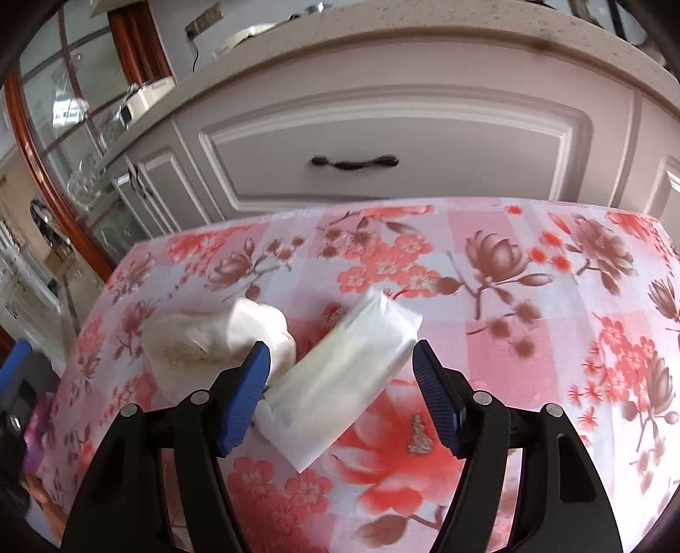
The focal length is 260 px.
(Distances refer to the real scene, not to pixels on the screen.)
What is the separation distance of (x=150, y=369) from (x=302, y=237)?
17.6 centimetres

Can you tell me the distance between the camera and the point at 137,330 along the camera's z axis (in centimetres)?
19.8

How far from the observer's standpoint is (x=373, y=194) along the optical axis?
0.361 m

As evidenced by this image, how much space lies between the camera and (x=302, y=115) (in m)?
0.303

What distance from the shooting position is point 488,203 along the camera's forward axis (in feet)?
0.668

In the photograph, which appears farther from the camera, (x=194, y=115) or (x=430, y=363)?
(x=194, y=115)

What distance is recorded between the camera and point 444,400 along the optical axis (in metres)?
0.077

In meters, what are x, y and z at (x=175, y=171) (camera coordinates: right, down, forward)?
(-0.410, -0.269, 0.508)

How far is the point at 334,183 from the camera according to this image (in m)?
0.375

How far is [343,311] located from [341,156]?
0.255 metres

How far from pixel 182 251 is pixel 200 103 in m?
0.283

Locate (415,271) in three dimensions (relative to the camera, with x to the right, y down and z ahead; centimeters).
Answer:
(5.0, -0.6, 17.3)

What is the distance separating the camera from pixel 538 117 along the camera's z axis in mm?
177

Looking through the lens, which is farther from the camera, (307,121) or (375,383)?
(307,121)

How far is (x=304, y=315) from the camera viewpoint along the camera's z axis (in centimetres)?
16.9

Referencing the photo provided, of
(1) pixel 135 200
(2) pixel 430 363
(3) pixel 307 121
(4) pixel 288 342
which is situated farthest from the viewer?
(1) pixel 135 200

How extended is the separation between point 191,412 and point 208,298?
15.5cm

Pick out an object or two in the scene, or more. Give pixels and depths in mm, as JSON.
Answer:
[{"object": "table", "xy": [552, 340], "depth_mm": 115}, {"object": "white packet", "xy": [344, 374], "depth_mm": 116}]
